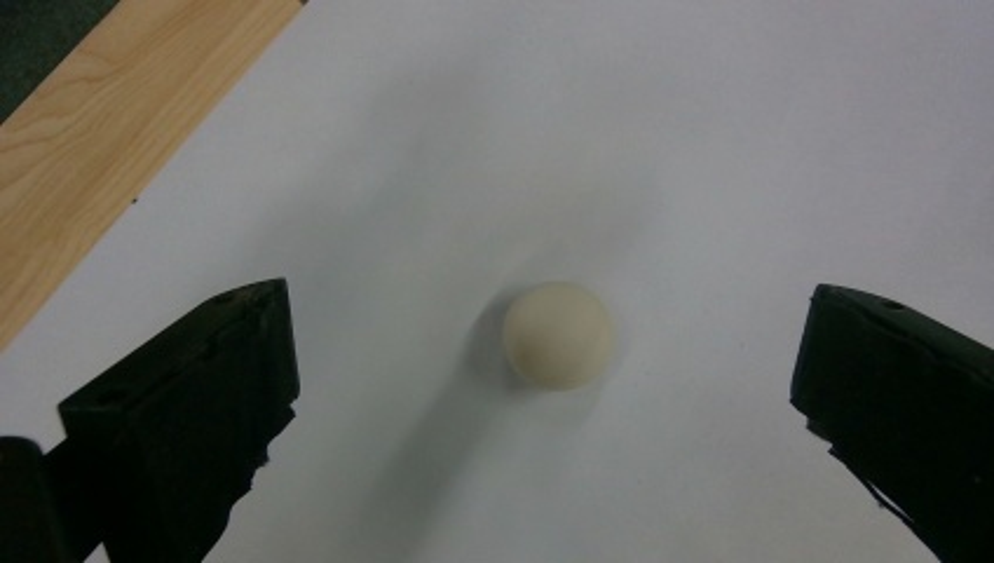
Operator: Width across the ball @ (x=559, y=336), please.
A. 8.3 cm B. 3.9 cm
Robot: B
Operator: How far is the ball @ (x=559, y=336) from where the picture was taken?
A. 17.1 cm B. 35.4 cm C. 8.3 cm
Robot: A
